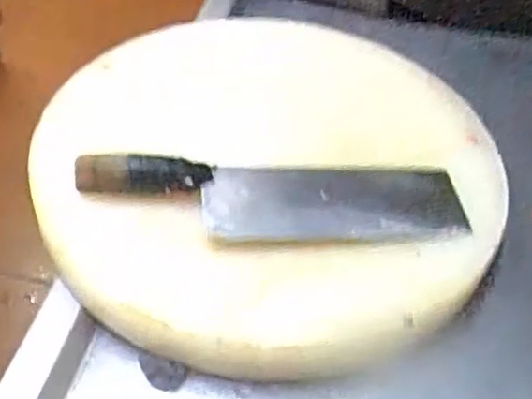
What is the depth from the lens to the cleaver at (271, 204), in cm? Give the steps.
Edge pixels: (76, 189), (464, 209)
Actual size across the view ≈ 30.1 cm
Apparent size = sqrt((464 - 76)^2 + (209 - 189)^2) = 389 px
Focal length ≈ 700 px
Distance = focal length * actual size / apparent size = 700 * 30.1 / 389 = 54.2 cm
